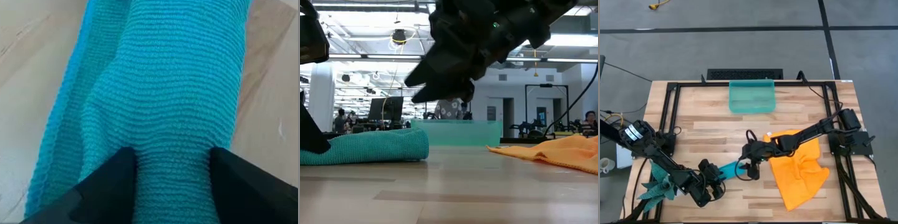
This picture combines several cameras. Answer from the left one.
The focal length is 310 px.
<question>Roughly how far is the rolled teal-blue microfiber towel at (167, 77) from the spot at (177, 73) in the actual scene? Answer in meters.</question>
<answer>0.004 meters</answer>
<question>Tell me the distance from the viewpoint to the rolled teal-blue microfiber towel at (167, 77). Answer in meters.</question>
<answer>0.116 meters</answer>
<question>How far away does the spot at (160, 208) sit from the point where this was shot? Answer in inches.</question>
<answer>4.1 inches</answer>
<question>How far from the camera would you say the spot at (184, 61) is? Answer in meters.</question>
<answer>0.118 meters</answer>
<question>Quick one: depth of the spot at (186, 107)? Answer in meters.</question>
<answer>0.114 meters</answer>
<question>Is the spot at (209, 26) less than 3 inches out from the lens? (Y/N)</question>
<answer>N</answer>
